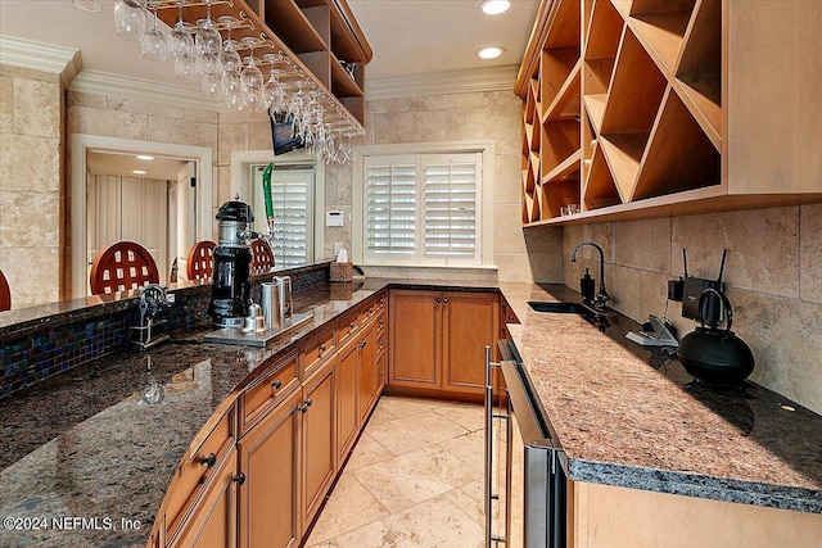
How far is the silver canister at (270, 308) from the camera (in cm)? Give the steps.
Edges: (269, 281), (271, 330)
Actual span ≈ 19.4 cm
Span in pixels = √((271 − 269)² + (330 − 281)²) = 49 px
Focal length ≈ 430 px
Depth = focal length × actual span / span in pixels = 430 × 19.4 / 49 = 170.2 cm
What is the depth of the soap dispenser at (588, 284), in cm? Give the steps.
Edges: (587, 267), (587, 305)
Actual span ≈ 22.3 cm
Span in pixels = 305 − 267 = 38 px
Depth = focal length × actual span / span in pixels = 430 × 22.3 / 38 = 252.3 cm
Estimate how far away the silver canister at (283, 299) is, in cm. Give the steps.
Edges: (279, 275), (287, 319)
Actual span ≈ 19.7 cm
Span in pixels = √((287 − 279)² + (319 − 275)²) = 45 px
Depth = focal length × actual span / span in pixels = 430 × 19.7 / 45 = 188.2 cm
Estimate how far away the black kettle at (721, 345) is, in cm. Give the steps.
Edges: (716, 289), (716, 386)
Actual span ≈ 23.7 cm
Span in pixels = 386 − 289 = 97 px
Depth = focal length × actual span / span in pixels = 430 × 23.7 / 97 = 105.1 cm
